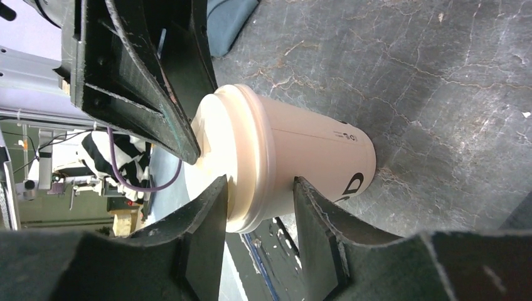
I need to move sideways to line up with the cup, and the move is 0.4 centimeters to the right.
Counting only the direction the gripper points, the cup is ahead of the jaw tips by 0.6 centimeters.
